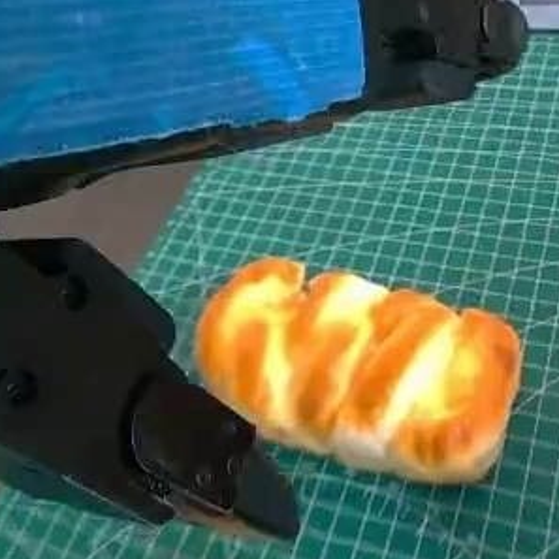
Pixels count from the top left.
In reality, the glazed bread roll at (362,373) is 6 cm wide.
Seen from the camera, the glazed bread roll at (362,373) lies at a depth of 23 cm.
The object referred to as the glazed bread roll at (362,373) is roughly 11 cm long.
